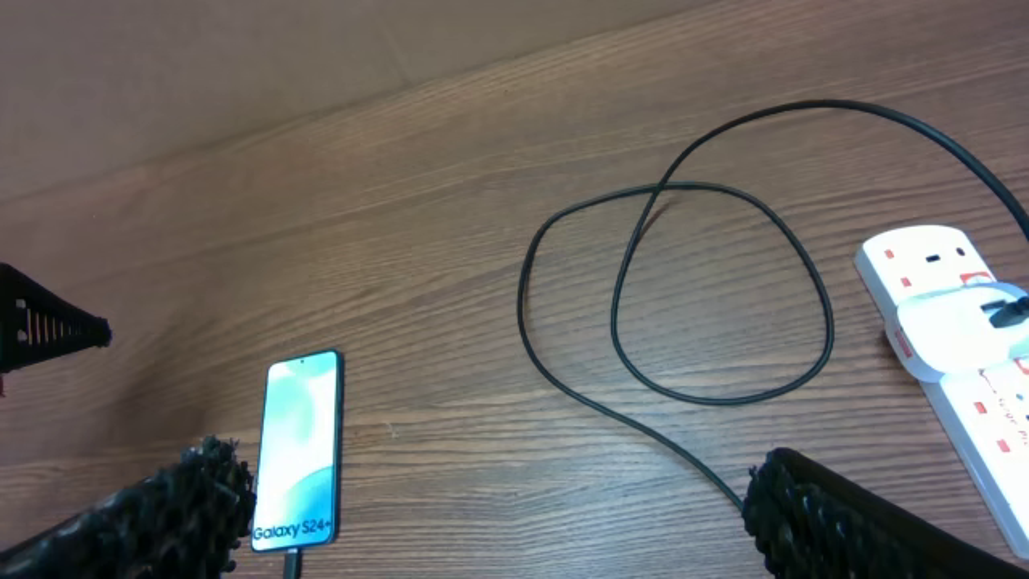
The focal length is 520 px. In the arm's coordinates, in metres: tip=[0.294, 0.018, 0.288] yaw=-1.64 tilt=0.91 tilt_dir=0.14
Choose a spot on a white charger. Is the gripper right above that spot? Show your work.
White charger: at (981, 314)
Spot straight below the gripper: (621, 523)
Gap right in the picture ≈ 0.215 m
Gap up in the picture ≈ 0.107 m
Picture right, in the arm's axes = (cos(yaw), sin(yaw)) = (cos(-1.64), sin(-1.64)) = (-0.069, -0.998)
Picture up, in the arm's axes = (-sin(yaw), cos(yaw)) = (0.998, -0.069)
Move = gap right · picture right + gap up · picture up = 0.215 · (-0.069, -0.998) + 0.107 · (0.998, -0.069) = (0.092, -0.222) m
New position = tip + move = (0.294, 0.018) + (0.092, -0.222) = (0.386, -0.204) m
Length of the move = √(0.092² + (-0.222)²) = 0.240 m
Lined up (within 0.02 m)? 0.240 ≥ 0.02, so no
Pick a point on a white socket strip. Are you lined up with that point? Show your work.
White socket strip: at (949, 306)
Spot straight below the gripper: (621, 523)
Gap right in the picture ≈ 0.203 m
Gap up in the picture ≈ 0.114 m
Picture right, in the arm's axes = (cos(yaw), sin(yaw)) = (cos(-1.64), sin(-1.64)) = (-0.069, -0.998)
Picture up, in the arm's axes = (-sin(yaw), cos(yaw)) = (0.998, -0.069)
Move = gap right · picture right + gap up · picture up = 0.203 · (-0.069, -0.998) + 0.114 · (0.998, -0.069) = (0.100, -0.210) m
New position = tip + move = (0.294, 0.018) + (0.100, -0.210) = (0.394, -0.192) m
Length of the move = √(0.100² + (-0.210)²) = 0.233 m
Lined up (within 0.02 m)? 0.233 ≥ 0.02, so no
